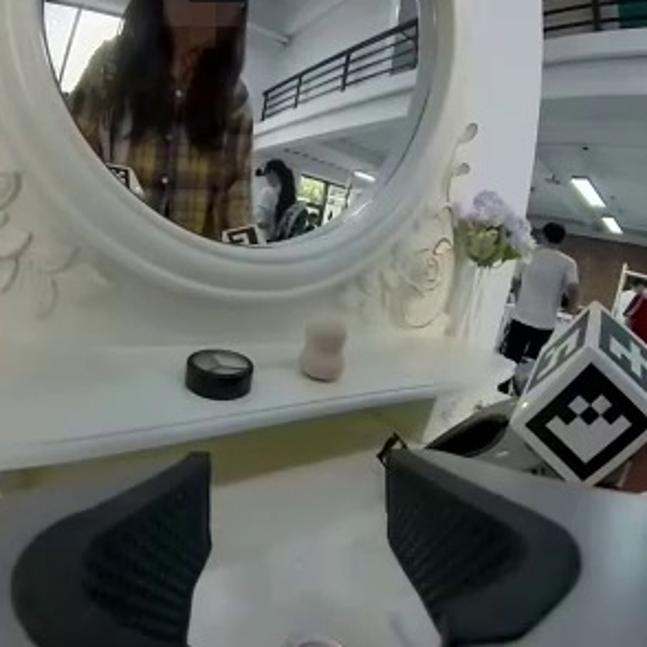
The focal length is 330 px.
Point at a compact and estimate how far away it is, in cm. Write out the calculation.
Location: (216, 373)
Endpoints: (185, 374), (251, 374)
Apparent size = 251 - 185 = 66 px
Real size ≈ 4.6 cm
Depth = focal length × real size / apparent size = 330 × 4.6 / 66 = 23.0 cm
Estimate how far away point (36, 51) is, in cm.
16.7
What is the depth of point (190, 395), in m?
0.22
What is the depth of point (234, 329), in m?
0.32
